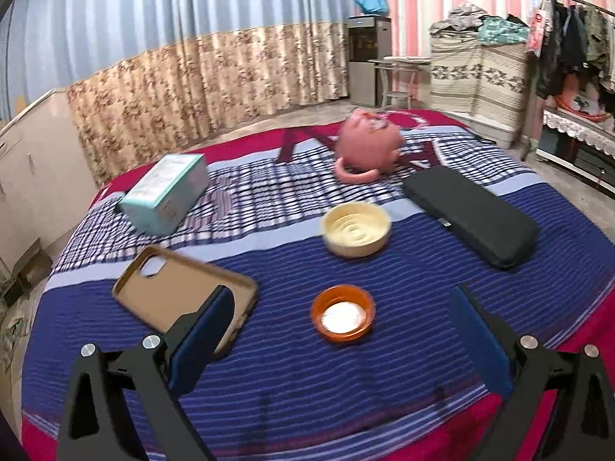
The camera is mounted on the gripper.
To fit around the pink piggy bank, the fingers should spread 7 cm.
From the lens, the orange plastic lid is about 17 cm away.
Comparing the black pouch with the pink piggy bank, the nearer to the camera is the black pouch.
